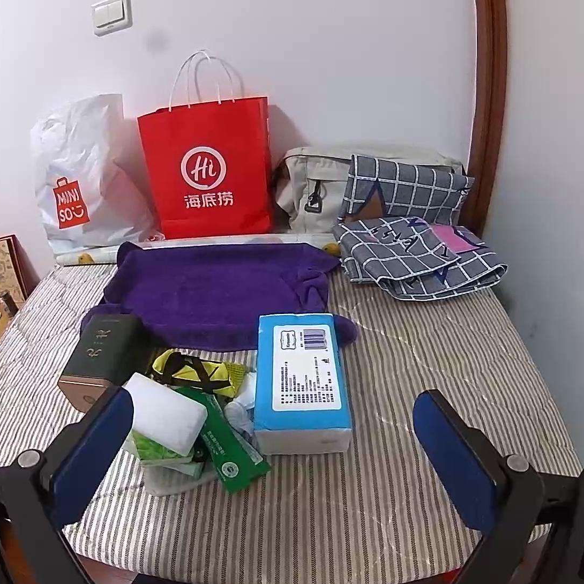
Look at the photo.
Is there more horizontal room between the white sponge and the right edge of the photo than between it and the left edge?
Yes.
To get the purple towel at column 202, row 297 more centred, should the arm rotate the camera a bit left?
Yes.
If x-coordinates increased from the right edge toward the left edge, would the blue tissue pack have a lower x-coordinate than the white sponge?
Yes.
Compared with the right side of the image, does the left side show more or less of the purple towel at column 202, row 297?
More.
